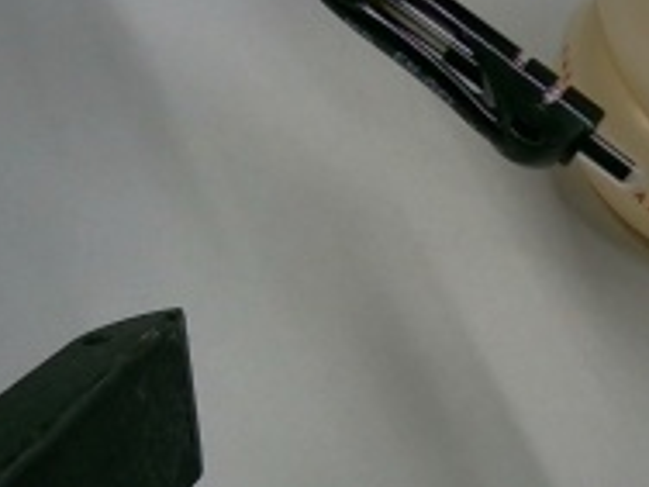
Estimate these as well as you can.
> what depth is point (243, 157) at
7.6 inches.
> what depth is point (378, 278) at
6.9 inches.
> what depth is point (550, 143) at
4.5 inches.
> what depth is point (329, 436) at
6.2 inches.
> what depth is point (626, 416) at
6.3 inches.
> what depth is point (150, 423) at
3.4 inches.
